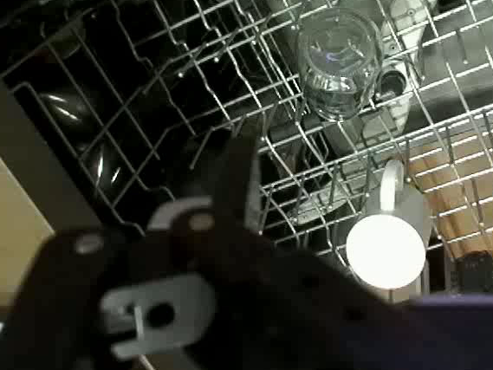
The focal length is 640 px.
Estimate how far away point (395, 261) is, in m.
0.65
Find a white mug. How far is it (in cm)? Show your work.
Location: (386, 237)
Edge pixels: (365, 212), (425, 245)
Apparent size = √((425 - 365)² + (245 - 212)²) = 68 px
Real size ≈ 6.9 cm
Distance from the camera = focal length · real size / apparent size = 640 · 6.9 / 68 = 64.9 cm
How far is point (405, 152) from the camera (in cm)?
68.8
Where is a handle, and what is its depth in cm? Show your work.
Location: (394, 168)
Edge pixels: (390, 212), (393, 159)
Apparent size = √((393 - 390)² + (212 - 159)²) = 53 px
Real size ≈ 5.5 cm
Distance from the camera = focal length · real size / apparent size = 640 · 5.5 / 53 = 66.4 cm
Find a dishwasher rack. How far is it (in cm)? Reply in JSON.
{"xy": [202, 8], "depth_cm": 67.2}
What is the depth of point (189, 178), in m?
0.68
